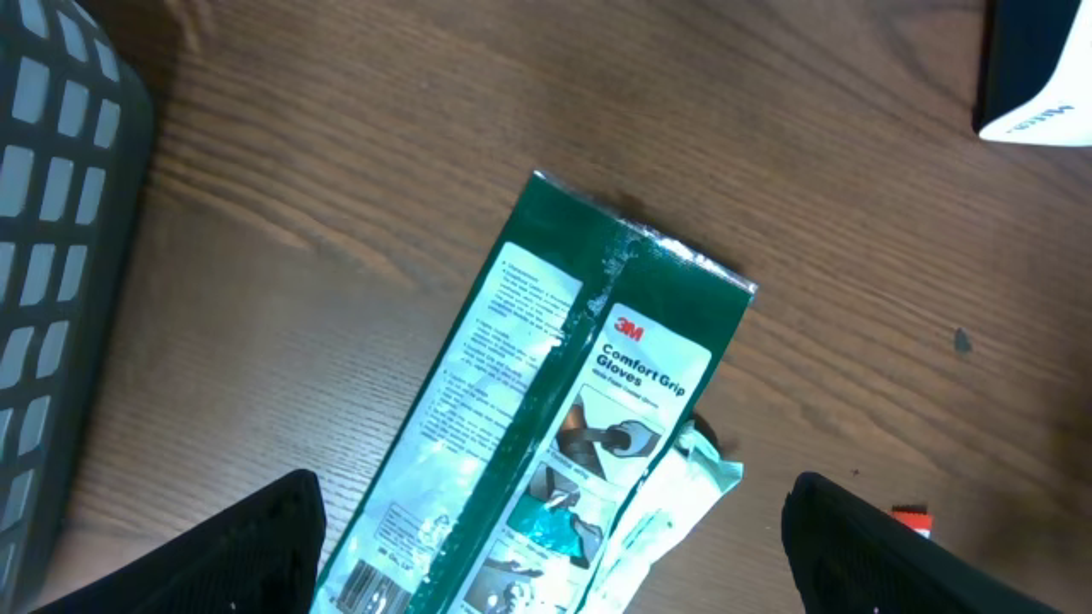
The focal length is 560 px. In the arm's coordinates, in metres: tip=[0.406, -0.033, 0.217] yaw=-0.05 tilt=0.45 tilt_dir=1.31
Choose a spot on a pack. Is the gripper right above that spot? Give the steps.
Pack: pixel (546, 376)
Where the gripper would land: (509, 361)
Gap right in the image ≈ 0.020 m
Gap up in the image ≈ -0.007 m
Image right, in the arm's axes = (cos(yaw), sin(yaw)) = (cos(-0.05), sin(-0.05)) = (0.999, -0.050)
Image up, in the arm's axes = (-sin(yaw), cos(yaw)) = (0.050, 0.999)
Move = gap right · image right + gap up · image up = 0.020 · (0.999, -0.050) + (-0.007) · (0.050, 0.999) = (0.020, -0.008) m
Target = tip + move = (0.406, -0.033) + (0.020, -0.008) = (0.426, -0.041) m
Length of the move = √(0.020² + (-0.008)²) = 0.022 m
Lined up (within 0.02 m)? 0.022 ≥ 0.02, so no
